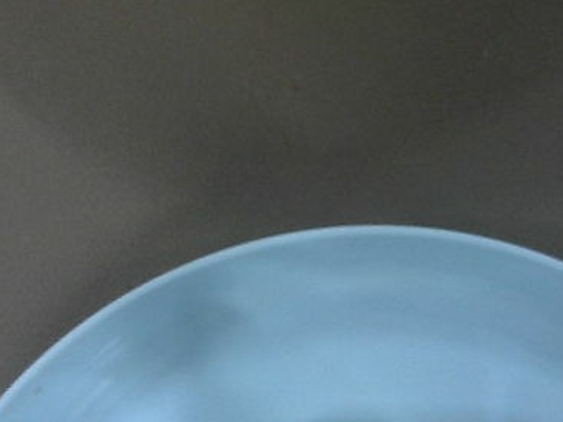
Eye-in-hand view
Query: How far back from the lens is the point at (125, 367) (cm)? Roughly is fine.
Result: 14
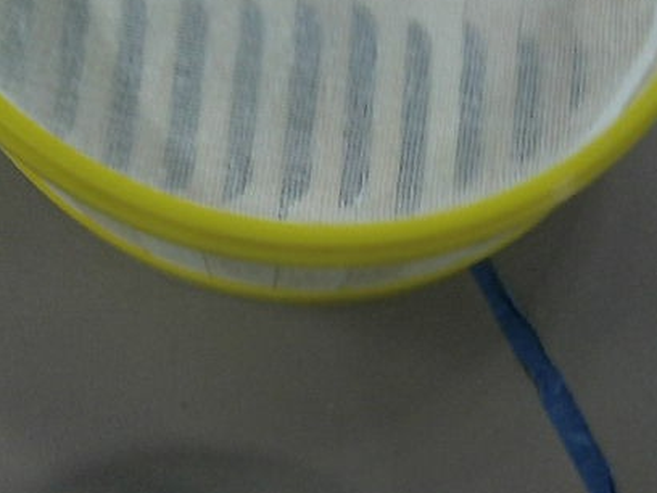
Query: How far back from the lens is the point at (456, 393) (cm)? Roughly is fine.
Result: 22
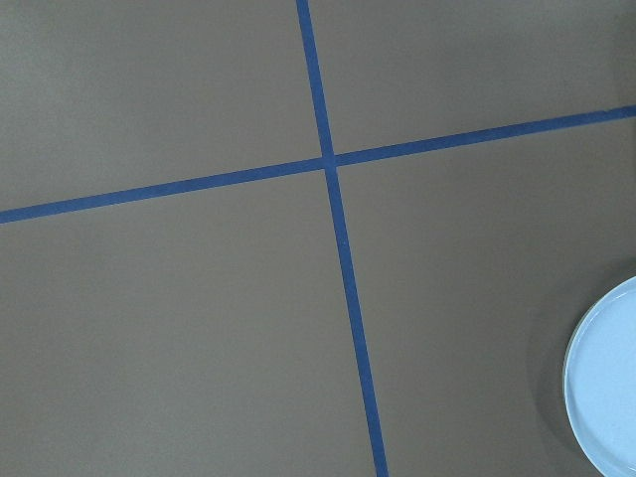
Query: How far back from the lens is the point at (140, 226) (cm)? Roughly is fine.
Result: 38
